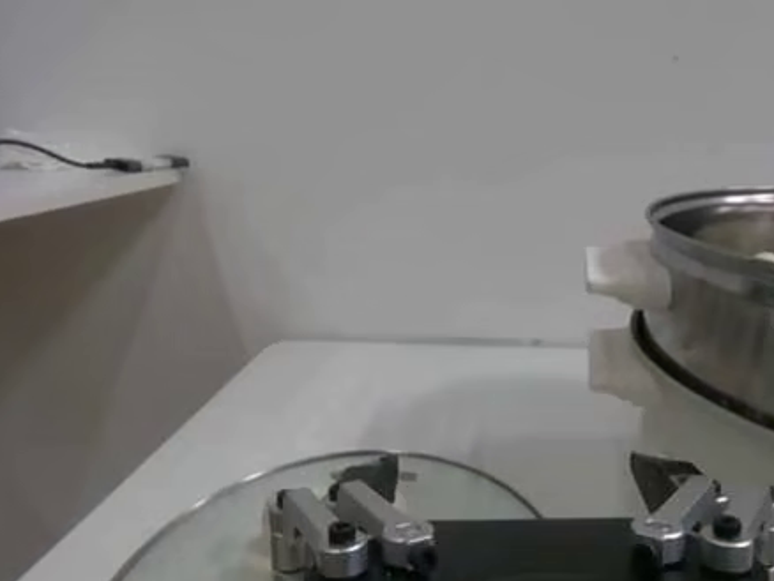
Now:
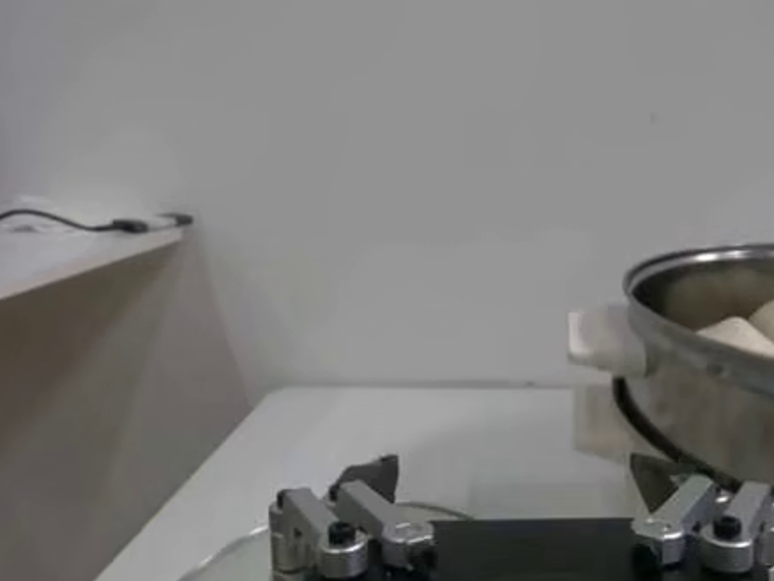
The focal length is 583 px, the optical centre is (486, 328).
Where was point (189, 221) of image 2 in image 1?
[186, 164]
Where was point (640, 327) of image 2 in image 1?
[665, 257]
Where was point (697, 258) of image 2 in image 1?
[724, 200]
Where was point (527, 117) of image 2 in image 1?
[542, 58]
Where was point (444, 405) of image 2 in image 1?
[448, 360]
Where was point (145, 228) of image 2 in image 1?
[140, 168]
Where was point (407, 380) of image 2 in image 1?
[410, 336]
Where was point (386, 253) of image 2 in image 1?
[390, 201]
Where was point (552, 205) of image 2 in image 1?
[565, 154]
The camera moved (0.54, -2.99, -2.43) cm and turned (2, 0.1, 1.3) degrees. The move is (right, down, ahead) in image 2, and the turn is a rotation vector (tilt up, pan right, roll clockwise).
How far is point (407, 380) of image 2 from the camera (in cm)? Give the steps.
Same point in image 1: (410, 336)
Lens distortion: small
Corrected for the turn = (410, 336) rotated by (-2, -0.1, -1.3) degrees = (409, 358)
Parallax in y = 358 − 380 = -22 px
Pixels from centre = 358 − 328 = 30 px
Depth = (focal length × move down − pixels from centre × move ahead) / parallax = (583 × (-2.99) − 30 × (-2.43)) / (-22) = (-1743.17 − (-72.9)) / (-22) = -1670.27 / (-22) = 75.9 cm
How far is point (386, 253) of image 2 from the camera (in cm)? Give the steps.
Same point in image 1: (390, 201)
Lens distortion: small
Corrected for the turn = (390, 201) rotated by (-2, -0.1, -1.3) degrees = (387, 224)
Parallax in y = 224 − 253 = -29 px
Pixels from centre = 224 − 328 = -104 px
Depth = (focal length × move down − pixels from centre × move ahead) / parallax = (583 × (-2.99) − (-104) × (-2.43)) / (-29) = (-1743.17 − 252.72) / (-29) = -1995.89 / (-29) = 68.8 cm
